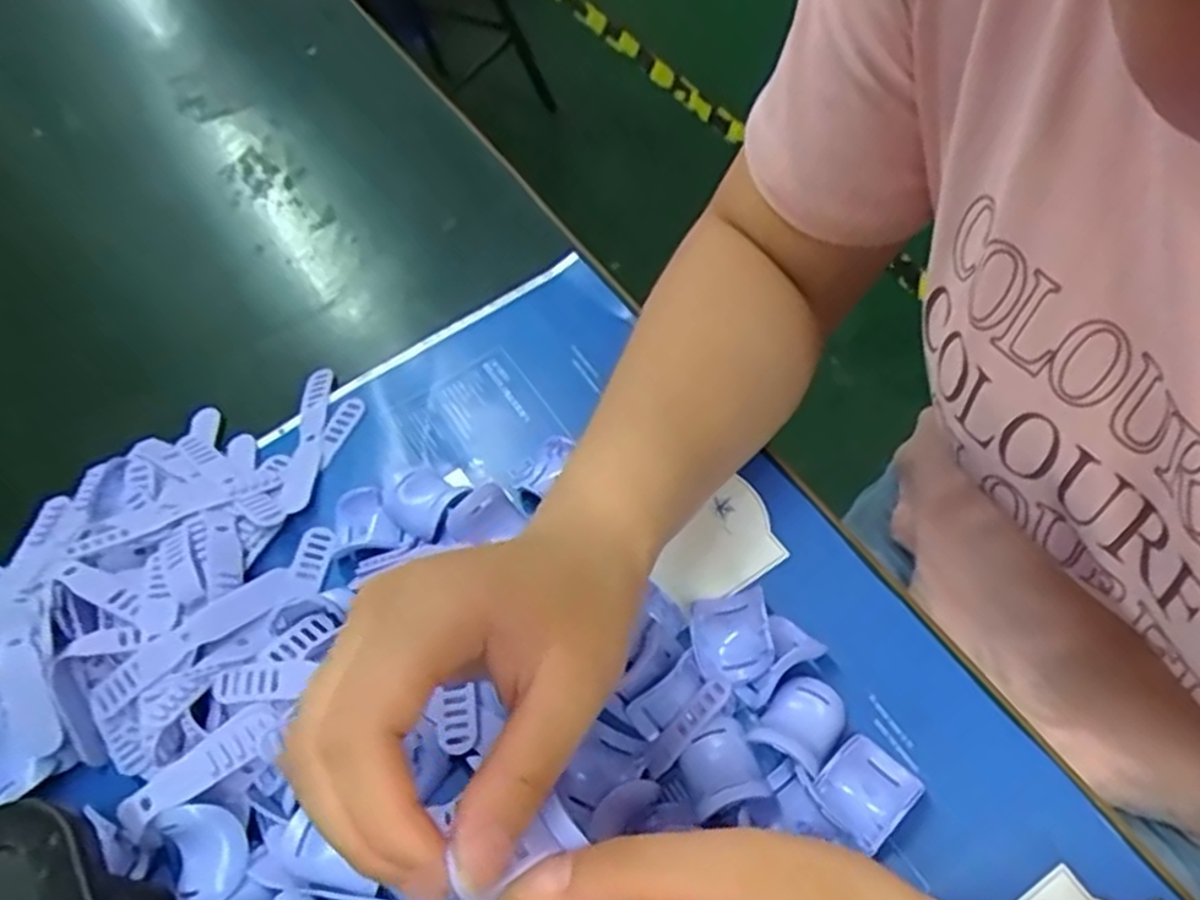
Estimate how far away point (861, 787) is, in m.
0.292
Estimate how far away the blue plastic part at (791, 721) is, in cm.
30.8
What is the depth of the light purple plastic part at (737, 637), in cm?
32.9
